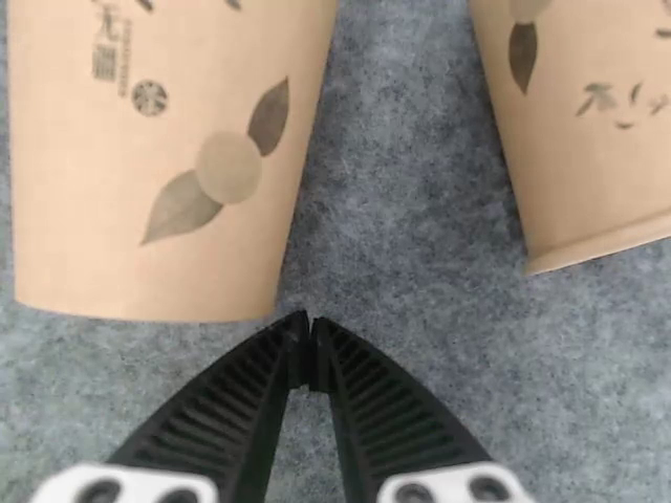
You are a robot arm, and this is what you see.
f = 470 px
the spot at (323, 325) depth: 4.8 inches.
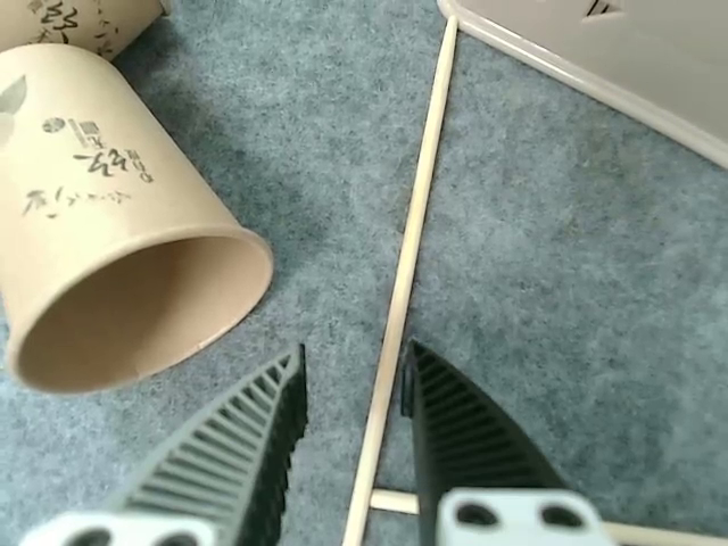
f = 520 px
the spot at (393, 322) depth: 6.0 inches.
